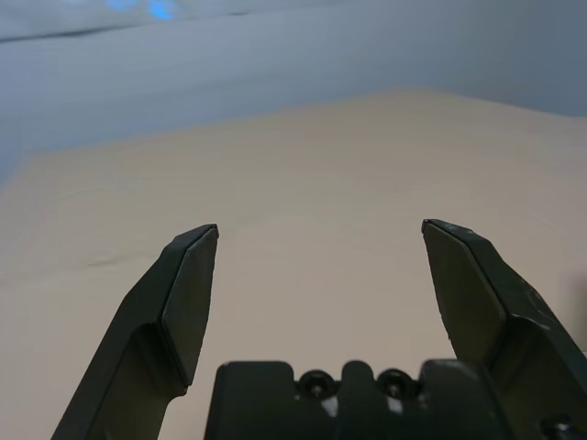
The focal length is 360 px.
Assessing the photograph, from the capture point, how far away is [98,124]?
88.4 cm

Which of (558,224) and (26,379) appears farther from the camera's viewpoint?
(558,224)

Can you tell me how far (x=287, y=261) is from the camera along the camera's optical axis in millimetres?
409

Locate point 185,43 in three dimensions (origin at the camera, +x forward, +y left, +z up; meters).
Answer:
(0.867, 0.259, 0.429)

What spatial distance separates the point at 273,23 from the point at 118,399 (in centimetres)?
99.5

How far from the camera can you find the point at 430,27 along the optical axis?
1.03m

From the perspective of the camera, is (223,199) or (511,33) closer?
(223,199)

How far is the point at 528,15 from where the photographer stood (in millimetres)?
1082

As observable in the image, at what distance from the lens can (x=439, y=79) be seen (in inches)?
43.39

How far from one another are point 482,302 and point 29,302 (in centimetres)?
43.6

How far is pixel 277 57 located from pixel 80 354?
84.3cm

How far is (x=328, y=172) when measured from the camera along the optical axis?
0.62m

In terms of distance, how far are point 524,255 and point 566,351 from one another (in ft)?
1.24

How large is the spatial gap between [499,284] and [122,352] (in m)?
0.08

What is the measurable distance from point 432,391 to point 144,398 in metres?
0.06

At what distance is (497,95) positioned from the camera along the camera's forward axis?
3.874 ft

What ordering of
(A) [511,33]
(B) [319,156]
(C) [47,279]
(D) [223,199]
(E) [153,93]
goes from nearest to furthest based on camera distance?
(C) [47,279] < (D) [223,199] < (B) [319,156] < (E) [153,93] < (A) [511,33]

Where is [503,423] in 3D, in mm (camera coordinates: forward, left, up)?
(55, -32, -31)

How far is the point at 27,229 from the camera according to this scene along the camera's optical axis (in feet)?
1.70

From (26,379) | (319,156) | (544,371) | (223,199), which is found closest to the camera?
(544,371)

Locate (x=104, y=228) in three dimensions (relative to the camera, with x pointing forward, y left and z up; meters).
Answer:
(0.504, 0.264, -0.009)

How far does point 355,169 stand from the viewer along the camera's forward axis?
2.071 ft
